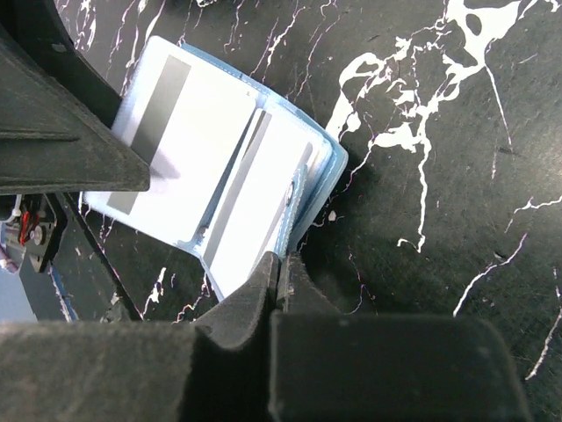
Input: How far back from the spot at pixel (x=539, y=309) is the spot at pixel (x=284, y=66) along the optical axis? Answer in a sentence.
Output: Along the viewing axis, the spot at pixel (x=284, y=66) lies beyond the spot at pixel (x=539, y=309) by 0.082 m.
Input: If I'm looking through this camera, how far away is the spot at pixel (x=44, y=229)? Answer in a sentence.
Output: In camera coordinates, the spot at pixel (x=44, y=229) has a depth of 0.385 m.
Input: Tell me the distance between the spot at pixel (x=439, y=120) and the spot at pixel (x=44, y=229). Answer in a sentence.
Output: From the spot at pixel (x=439, y=120) to the spot at pixel (x=44, y=229) it is 0.383 m.
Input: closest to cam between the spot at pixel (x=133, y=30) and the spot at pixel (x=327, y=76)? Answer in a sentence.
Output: The nearer to the camera, of the spot at pixel (x=133, y=30) and the spot at pixel (x=327, y=76), is the spot at pixel (x=327, y=76).
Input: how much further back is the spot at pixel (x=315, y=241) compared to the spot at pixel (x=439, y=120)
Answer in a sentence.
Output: The extra depth of the spot at pixel (x=315, y=241) over the spot at pixel (x=439, y=120) is 0.034 m.
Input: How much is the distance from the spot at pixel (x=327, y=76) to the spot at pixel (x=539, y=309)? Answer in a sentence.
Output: The straight-line distance between the spot at pixel (x=327, y=76) and the spot at pixel (x=539, y=309) is 0.131 m.
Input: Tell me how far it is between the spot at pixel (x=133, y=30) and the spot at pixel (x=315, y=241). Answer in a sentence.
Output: The direct distance between the spot at pixel (x=133, y=30) and the spot at pixel (x=315, y=241) works out to 0.246 m.
